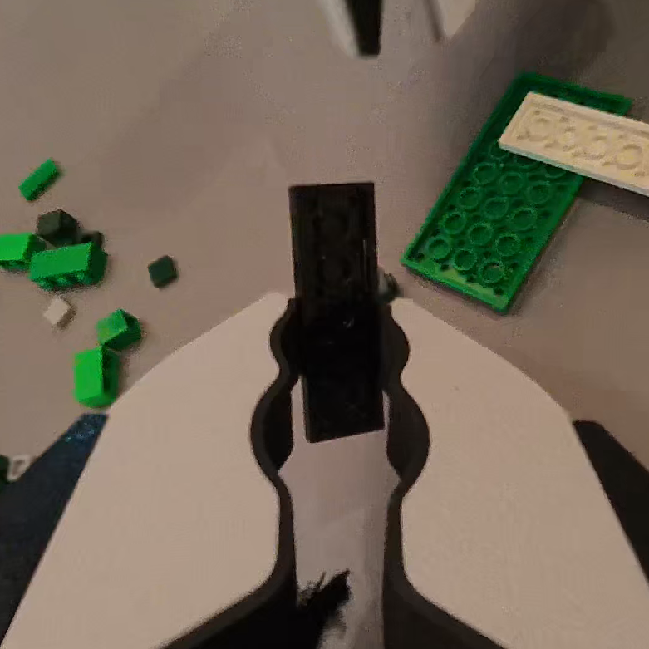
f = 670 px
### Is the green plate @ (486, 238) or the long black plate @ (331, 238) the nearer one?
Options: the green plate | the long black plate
the long black plate

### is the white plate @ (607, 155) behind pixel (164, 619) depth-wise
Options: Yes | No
Yes

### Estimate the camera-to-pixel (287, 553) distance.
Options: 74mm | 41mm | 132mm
74mm

